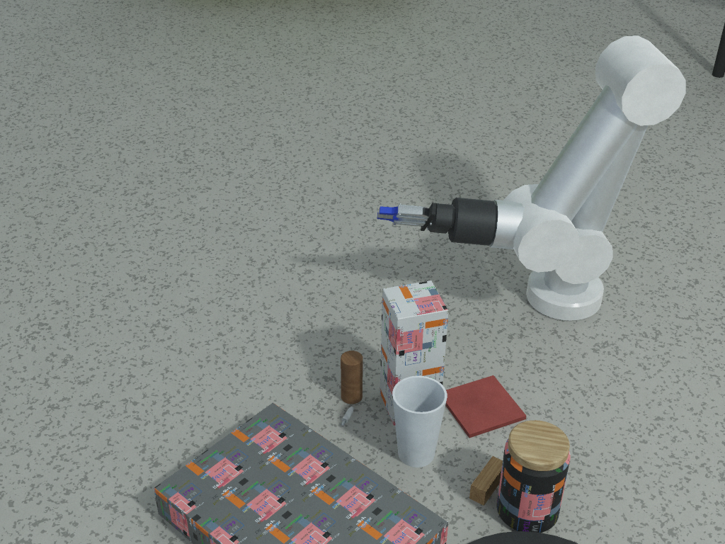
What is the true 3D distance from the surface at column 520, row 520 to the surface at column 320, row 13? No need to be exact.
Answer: About 1.8 m
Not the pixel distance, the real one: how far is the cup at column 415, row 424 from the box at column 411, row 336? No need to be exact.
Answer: About 0.1 m
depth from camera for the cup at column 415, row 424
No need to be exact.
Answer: About 1.2 m
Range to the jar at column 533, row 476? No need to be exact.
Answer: About 1.1 m
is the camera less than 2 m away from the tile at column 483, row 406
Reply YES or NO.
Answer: YES
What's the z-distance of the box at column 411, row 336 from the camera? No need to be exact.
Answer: About 1.2 m
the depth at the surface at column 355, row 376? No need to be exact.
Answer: About 1.3 m
